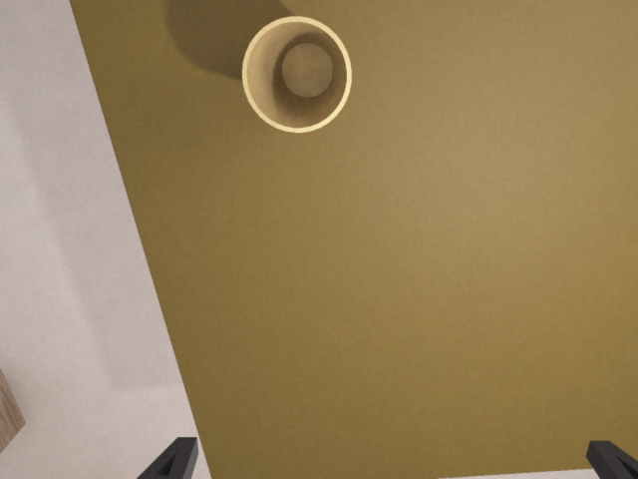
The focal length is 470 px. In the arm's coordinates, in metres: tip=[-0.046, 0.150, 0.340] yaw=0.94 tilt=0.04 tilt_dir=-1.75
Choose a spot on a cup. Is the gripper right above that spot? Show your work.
Cup: at (296, 74)
Going straight down, the gripper lands at: (353, 157)
Offset right in the picture ≈ -0.053 m
Offset up in the picture ≈ 0.074 m
Picture right, in the arm's axes = (cos(yaw), sin(yaw)) = (cos(0.94), sin(0.94)) = (0.590, 0.808)
Picture up, in the arm's axes = (-sin(yaw), cos(yaw)) = (-0.808, 0.590)
Move = offset right · picture right + offset up · picture up = -0.053 · (0.590, 0.808) + 0.074 · (-0.808, 0.590) = (-0.091, 0.001) m
Goal = tip + move = (-0.046, 0.150) + (-0.091, 0.001) = (-0.137, 0.151) m
Distance to move = √((-0.091)² + 0.001²) = 0.091 m
Lined up (within 0.02 m)? 0.091 ≥ 0.02, so no
